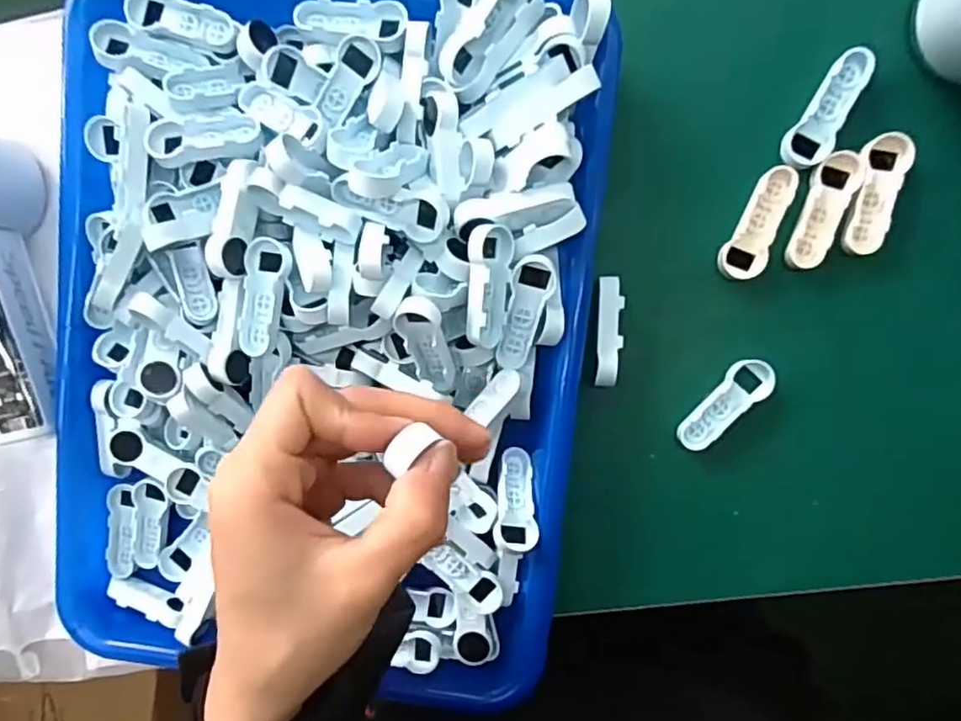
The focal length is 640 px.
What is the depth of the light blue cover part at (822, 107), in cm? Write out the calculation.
Edges: (871, 50), (792, 167)
Real size ≈ 6.2 cm
Size in pixels = √((871 - 792)² + (167 - 50)²) = 141 px
Distance from the camera = focal length × real size / size in pixels = 640 × 6.2 / 141 = 28.1 cm
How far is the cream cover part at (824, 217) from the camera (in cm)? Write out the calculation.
Edges: (850, 150), (793, 269)
Real size ≈ 5.8 cm
Size in pixels = √((850 - 793)² + (269 - 150)²) = 132 px
Distance from the camera = focal length × real size / size in pixels = 640 × 5.8 / 132 = 28.1 cm
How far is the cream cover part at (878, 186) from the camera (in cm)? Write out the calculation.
Edges: (895, 131), (854, 256)
Real size ≈ 5.7 cm
Size in pixels = √((895 - 854)² + (256 - 131)²) = 132 px
Distance from the camera = focal length × real size / size in pixels = 640 × 5.7 / 132 = 27.6 cm
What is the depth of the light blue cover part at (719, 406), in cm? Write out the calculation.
Edges: (678, 441), (769, 364)
Real size ≈ 5.7 cm
Size in pixels = √((769 - 678)² + (441 - 364)²) = 119 px
Distance from the camera = focal length × real size / size in pixels = 640 × 5.7 / 119 = 30.7 cm
